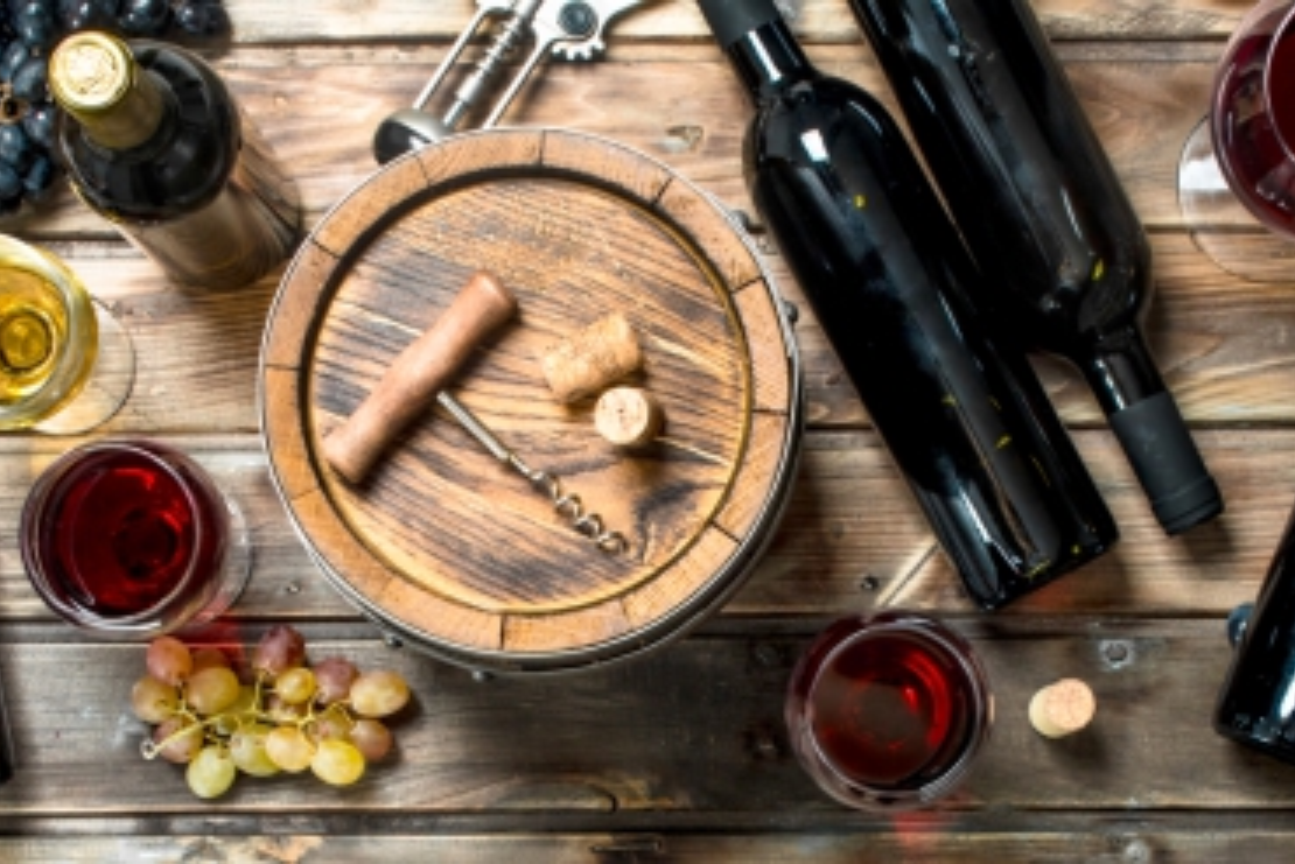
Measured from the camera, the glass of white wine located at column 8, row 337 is 1040 mm away.
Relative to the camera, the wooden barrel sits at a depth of 967 mm.
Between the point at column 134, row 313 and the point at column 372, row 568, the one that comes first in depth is the point at column 372, row 568.
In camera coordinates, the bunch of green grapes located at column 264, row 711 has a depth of 1075 mm.
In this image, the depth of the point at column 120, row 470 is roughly 1033 mm.
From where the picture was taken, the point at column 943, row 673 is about 1037 mm away.
